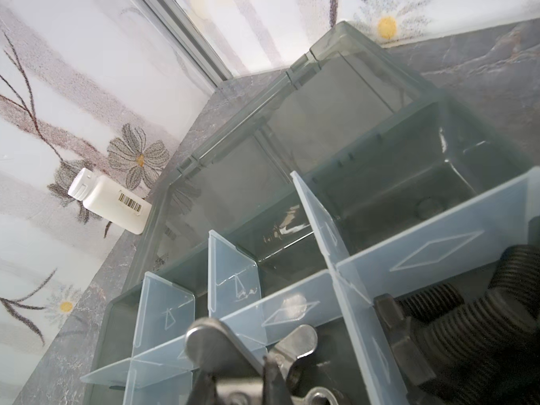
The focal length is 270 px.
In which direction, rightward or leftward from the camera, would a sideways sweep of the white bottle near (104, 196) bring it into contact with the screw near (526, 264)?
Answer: rightward
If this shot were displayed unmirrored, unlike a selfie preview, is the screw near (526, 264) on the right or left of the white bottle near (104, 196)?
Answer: right
